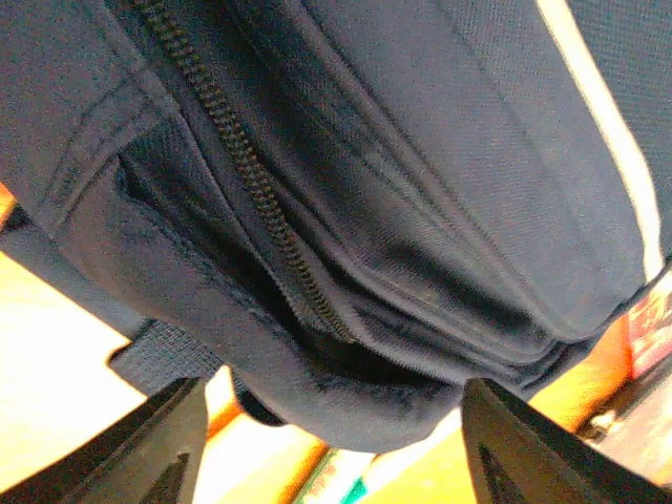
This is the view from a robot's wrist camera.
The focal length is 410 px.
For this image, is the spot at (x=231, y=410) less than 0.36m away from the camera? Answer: Yep
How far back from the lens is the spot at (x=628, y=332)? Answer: I'd say 0.341m.
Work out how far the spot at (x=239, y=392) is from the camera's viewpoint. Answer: Depth: 0.174m.
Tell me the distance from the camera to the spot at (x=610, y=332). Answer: I'd estimate 0.332m.
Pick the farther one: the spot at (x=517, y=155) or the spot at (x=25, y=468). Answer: It's the spot at (x=25, y=468).
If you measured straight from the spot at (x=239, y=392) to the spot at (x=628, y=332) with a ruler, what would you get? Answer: I get 0.333m.
